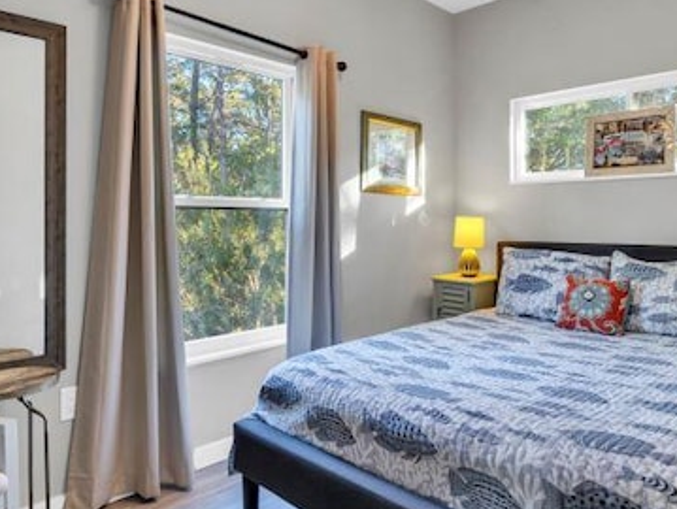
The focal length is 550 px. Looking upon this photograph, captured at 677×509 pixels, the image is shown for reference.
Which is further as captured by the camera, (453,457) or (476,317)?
(476,317)

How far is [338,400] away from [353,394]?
6cm

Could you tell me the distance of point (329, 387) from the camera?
6.65 feet

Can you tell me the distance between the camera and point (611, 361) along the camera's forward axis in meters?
2.24

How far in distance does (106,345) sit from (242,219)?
39.3 inches

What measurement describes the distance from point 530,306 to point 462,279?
26.7 inches

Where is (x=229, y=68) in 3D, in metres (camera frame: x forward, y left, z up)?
(2.97, 0.58, 1.00)

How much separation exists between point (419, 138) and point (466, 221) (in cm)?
69

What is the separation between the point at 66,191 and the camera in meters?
2.35

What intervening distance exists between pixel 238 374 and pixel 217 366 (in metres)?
0.14

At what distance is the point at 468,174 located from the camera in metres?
4.17

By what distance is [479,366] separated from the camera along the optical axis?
2.19 metres

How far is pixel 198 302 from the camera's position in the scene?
2.91 meters

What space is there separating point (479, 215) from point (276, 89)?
1825mm

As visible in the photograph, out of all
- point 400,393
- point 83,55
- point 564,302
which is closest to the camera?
point 400,393

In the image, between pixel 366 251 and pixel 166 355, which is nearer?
pixel 166 355

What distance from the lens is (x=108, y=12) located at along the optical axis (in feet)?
8.01

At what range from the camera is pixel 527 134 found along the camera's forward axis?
3.83 m

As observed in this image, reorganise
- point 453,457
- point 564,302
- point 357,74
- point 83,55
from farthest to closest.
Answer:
point 357,74
point 564,302
point 83,55
point 453,457

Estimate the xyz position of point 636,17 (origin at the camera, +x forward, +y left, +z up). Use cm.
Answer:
(322, -183, 145)

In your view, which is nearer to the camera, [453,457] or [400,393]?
[453,457]

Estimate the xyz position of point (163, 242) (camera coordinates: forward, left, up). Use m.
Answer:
(2.56, 0.79, 0.06)

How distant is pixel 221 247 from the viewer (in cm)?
298
